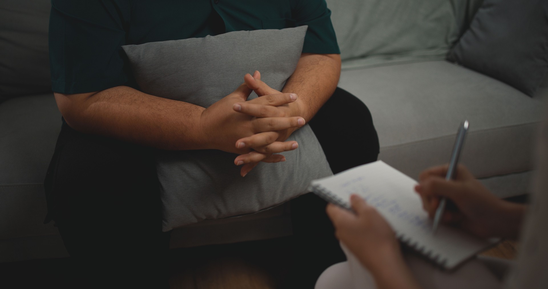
A ruler laid along the silver pen near column 451, row 171 would read about 13.5 centimetres.
From one end to the other, the spiral notebook near column 401, row 211 is roughly 19.5 centimetres.
The Euclidean distance from the gray throw pillow near column 206, row 87 to the silver pen near column 451, row 171 measures 49.3 centimetres.
